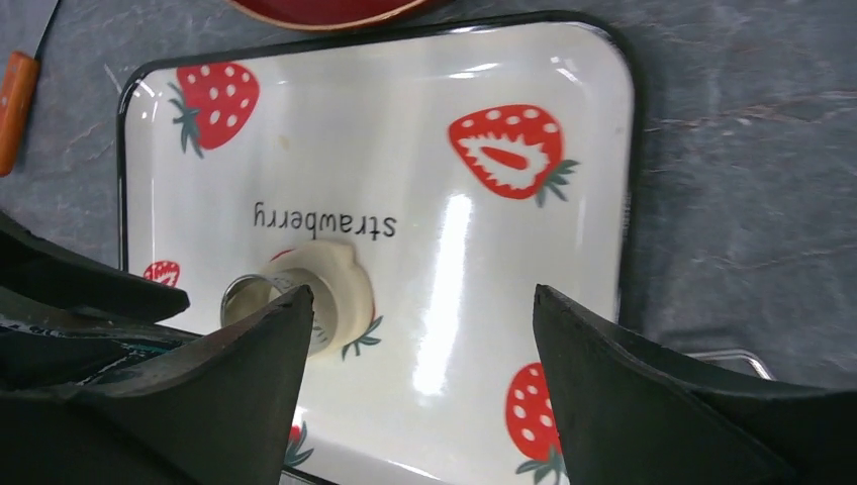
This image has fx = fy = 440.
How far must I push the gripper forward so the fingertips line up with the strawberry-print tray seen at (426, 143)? 110 mm
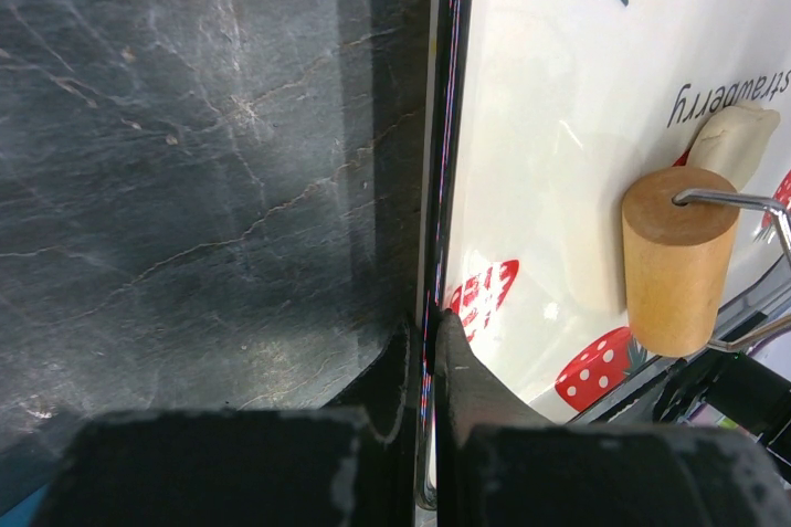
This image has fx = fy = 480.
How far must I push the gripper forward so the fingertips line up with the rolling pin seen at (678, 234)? 39 mm
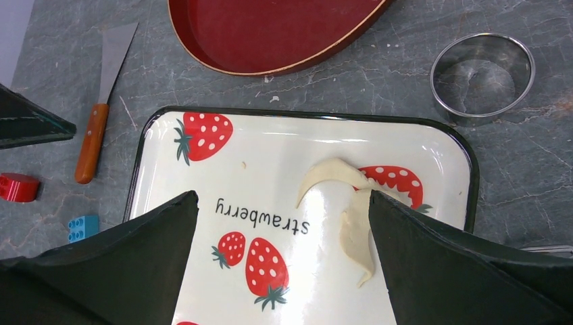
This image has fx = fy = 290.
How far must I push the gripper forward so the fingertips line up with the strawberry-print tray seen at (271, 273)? 12 mm
